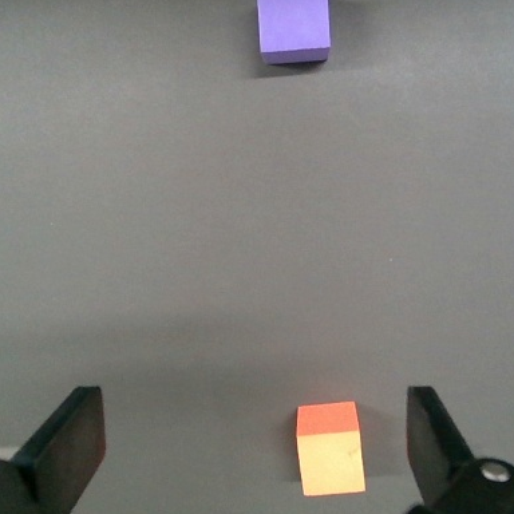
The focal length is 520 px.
A grasp on the orange block at (327, 427) requires a jaw opening of about 2.3 in.
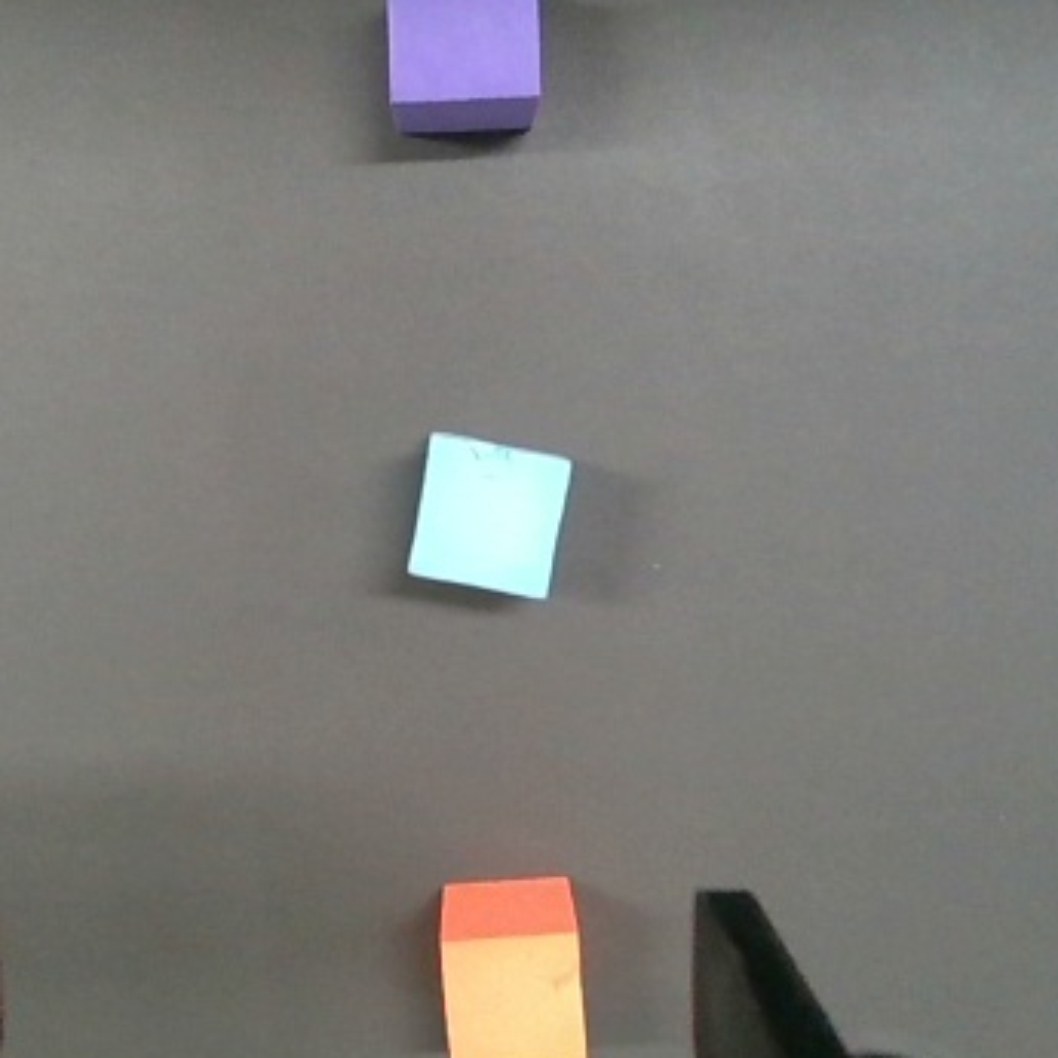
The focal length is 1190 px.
A grasp on the chipped blue block at (492, 501) requires a jaw opening of about 2.3 in.
